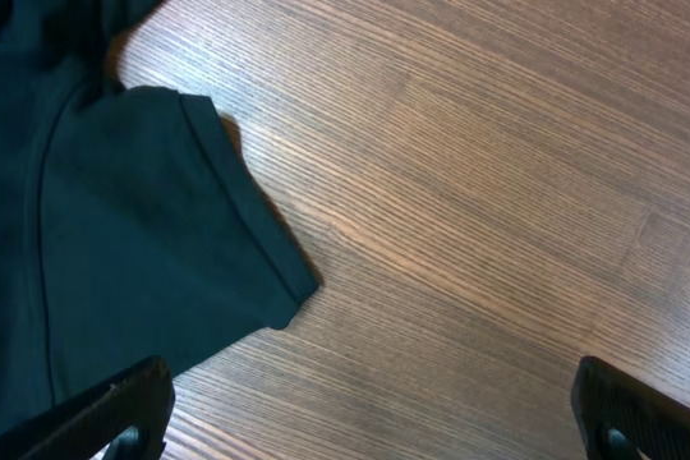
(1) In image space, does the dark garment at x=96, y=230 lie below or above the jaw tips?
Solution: Above
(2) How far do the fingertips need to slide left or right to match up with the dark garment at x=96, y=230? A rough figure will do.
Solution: 14 cm left
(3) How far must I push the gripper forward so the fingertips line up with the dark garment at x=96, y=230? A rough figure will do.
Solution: Roughly 12 cm
